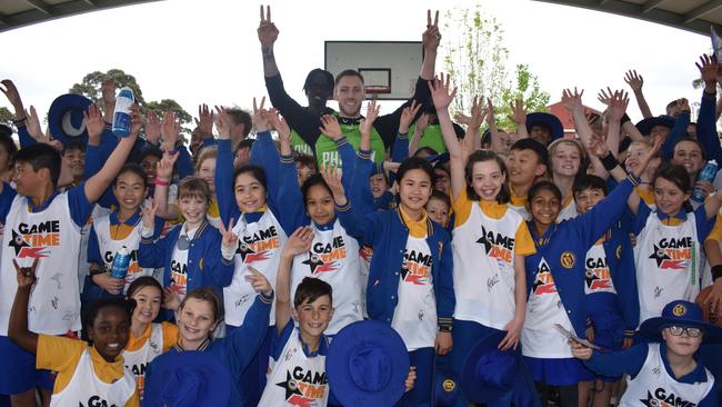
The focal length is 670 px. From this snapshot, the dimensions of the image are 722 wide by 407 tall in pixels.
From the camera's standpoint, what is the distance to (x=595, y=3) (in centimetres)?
1170

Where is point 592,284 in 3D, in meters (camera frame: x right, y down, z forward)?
(1.54, 0.54, 4.43)

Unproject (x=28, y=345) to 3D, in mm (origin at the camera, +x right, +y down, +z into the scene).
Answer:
(-1778, 757, 3559)

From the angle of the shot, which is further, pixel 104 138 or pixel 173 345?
pixel 104 138

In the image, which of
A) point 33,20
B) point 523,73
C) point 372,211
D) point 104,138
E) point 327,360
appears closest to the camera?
point 327,360

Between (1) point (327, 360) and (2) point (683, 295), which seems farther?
(2) point (683, 295)

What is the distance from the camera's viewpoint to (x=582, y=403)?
4.37 meters

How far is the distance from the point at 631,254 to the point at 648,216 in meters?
0.35

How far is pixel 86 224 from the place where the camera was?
4.66 m

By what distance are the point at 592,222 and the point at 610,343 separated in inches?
31.9

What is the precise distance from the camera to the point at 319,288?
3.78 metres

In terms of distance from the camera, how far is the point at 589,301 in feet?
14.4

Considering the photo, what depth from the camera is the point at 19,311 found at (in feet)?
11.5

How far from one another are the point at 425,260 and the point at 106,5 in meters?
9.58

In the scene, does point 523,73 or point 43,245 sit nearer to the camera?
point 43,245

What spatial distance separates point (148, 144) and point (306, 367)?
2.81m

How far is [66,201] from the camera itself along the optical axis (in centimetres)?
433

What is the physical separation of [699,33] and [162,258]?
10.1m

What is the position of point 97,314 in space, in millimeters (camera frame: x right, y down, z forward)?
(-1451, 608, 3662)

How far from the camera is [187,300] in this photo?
12.5 feet

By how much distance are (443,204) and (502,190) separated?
395 millimetres

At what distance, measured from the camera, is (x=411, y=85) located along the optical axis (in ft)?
40.0

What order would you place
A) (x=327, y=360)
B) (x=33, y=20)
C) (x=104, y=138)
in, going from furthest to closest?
1. (x=33, y=20)
2. (x=104, y=138)
3. (x=327, y=360)
